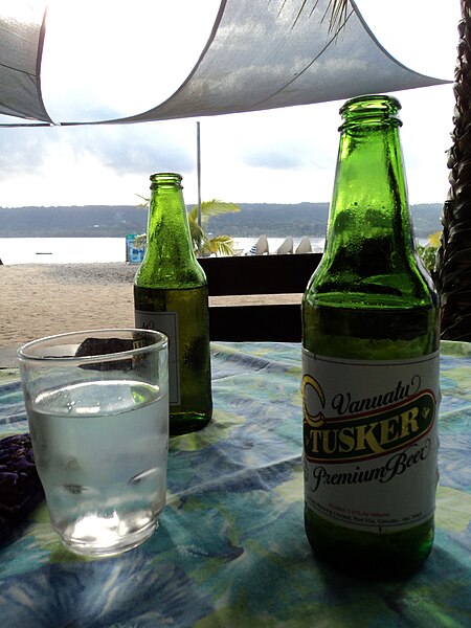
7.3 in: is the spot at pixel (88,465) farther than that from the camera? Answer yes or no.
Yes.

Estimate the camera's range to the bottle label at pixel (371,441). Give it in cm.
Somewhere near 34.9 cm.

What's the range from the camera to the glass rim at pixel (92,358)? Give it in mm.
372 mm from the camera.

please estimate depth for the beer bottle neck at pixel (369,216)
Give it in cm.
About 39.5 cm from the camera.

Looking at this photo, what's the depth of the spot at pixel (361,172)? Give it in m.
It's 0.396 m away.

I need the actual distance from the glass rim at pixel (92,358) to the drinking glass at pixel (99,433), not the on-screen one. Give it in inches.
Straight line: 1.4 in.

